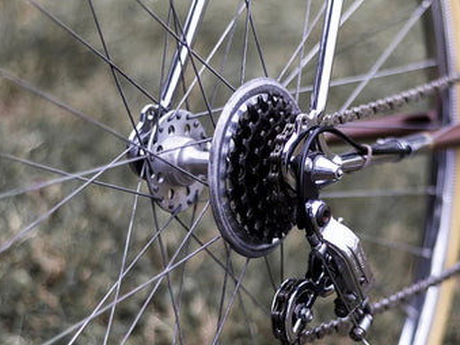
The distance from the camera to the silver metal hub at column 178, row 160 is 39.7 inches.
